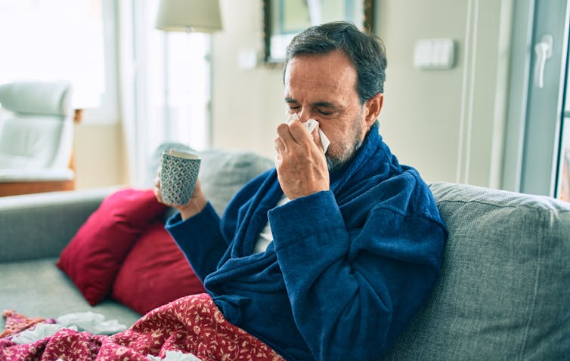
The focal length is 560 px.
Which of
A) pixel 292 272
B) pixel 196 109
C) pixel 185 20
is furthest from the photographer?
pixel 196 109

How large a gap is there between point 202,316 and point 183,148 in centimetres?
56

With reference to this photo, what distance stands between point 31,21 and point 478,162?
3.81 metres

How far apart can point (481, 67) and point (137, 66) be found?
9.90 ft

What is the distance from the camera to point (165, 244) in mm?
1808

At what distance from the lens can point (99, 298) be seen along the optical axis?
183cm

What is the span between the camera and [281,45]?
2.77m

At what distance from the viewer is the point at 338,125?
117 cm

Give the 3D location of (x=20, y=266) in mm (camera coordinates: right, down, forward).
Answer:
(-968, 316, 2061)

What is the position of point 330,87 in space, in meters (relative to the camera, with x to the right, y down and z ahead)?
(0.09, -0.19, 1.16)

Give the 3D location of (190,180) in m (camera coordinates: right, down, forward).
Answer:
(-0.22, 0.00, 1.29)

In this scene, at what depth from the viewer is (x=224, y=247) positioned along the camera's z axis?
56.9 inches

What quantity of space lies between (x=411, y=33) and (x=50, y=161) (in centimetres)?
274

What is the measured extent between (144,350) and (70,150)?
3.04m

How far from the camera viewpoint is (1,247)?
207cm

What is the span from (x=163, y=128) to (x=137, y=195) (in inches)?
84.2

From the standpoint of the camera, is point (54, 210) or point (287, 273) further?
point (54, 210)

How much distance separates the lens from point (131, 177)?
457cm

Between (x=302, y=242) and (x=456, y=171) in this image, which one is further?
(x=456, y=171)

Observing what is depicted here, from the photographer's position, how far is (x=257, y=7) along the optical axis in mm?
2936

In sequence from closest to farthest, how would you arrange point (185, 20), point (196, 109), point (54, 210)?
point (54, 210)
point (185, 20)
point (196, 109)

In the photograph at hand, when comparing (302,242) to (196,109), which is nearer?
(302,242)

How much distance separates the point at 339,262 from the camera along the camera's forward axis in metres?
1.00
